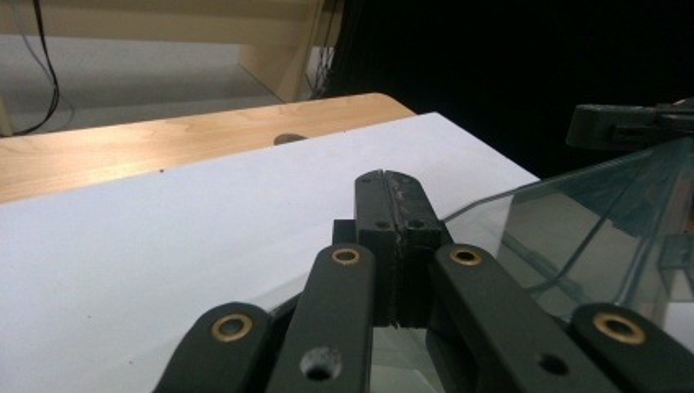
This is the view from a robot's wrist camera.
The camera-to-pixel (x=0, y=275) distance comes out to 179 mm.
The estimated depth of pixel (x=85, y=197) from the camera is 231 mm.
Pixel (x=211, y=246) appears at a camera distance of 231 mm.
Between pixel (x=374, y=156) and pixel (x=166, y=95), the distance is 1622 mm.
